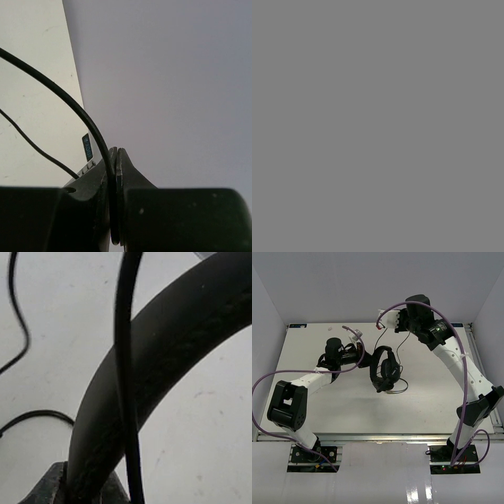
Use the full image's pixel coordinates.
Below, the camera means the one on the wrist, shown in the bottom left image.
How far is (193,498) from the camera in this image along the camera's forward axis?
42.5 centimetres

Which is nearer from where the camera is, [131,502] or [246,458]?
[131,502]

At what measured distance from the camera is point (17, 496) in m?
0.320

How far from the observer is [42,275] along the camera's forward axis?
0.453m

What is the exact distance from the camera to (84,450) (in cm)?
10.5

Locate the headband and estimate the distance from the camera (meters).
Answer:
(244, 286), 0.093 meters

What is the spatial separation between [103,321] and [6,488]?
0.219m

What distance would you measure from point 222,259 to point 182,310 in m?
0.016

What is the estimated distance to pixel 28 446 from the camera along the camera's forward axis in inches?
13.63

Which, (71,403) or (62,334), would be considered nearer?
(71,403)

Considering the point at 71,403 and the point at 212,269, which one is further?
the point at 71,403

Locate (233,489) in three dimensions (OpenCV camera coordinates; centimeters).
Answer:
(11.3, 11.8, 46.3)

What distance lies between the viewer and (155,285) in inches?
22.17

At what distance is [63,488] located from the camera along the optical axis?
4.53 inches

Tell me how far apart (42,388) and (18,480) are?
0.293 ft

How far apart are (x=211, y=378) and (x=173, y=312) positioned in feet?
1.470

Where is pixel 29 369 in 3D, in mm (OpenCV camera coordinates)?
(-84, -7, 384)

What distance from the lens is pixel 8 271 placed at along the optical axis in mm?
427
